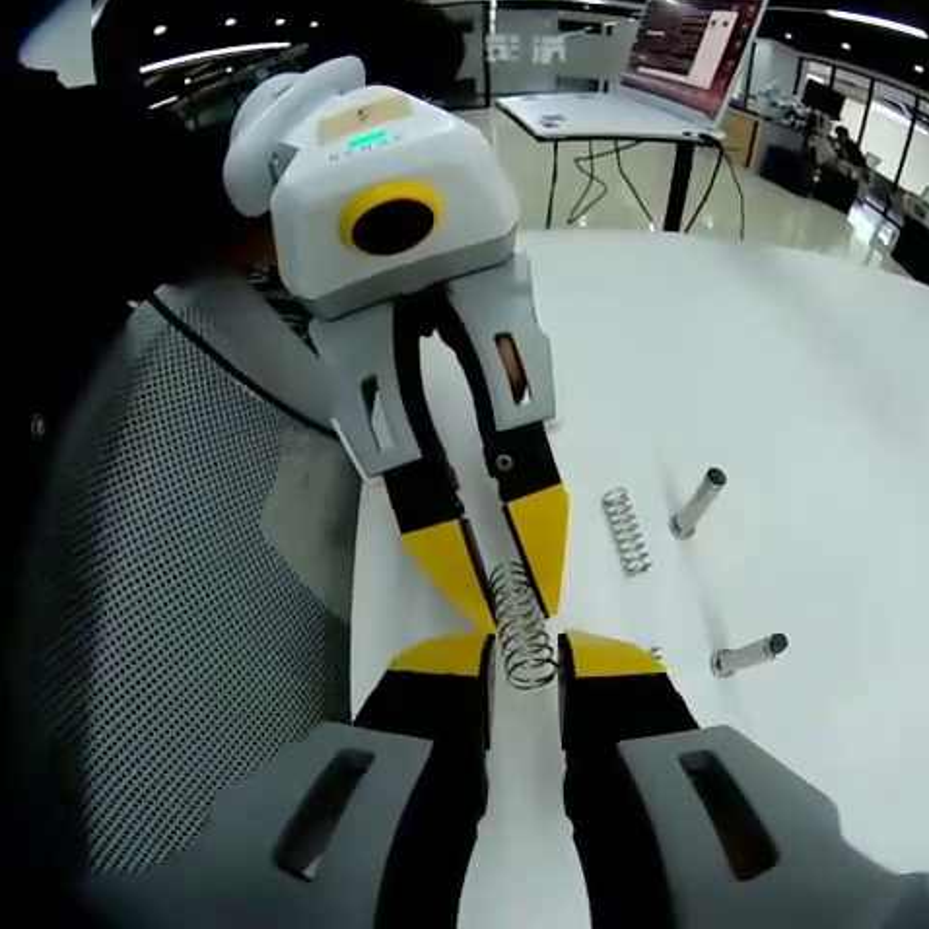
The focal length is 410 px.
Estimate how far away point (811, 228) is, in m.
2.470
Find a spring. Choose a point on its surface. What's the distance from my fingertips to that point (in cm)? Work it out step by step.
Where the fingertips would meet: pixel (524, 646), depth ≈ 12.5 cm
Spring: pixel (527, 652), depth ≈ 11.8 cm
Forward = object depth − fingertip depth = 11.8 − 12.5 = -0.7 cm
Right of the fingertips ≈ 0.1 cm
Down from the fingertips ≈ -0.2 cm
Straight-line distance = √(forward² + right² + down²) = √((-0.7)² + 0.1² + (-0.2)²) = 0.7 cm
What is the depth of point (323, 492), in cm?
25.7
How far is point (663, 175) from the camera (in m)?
2.486
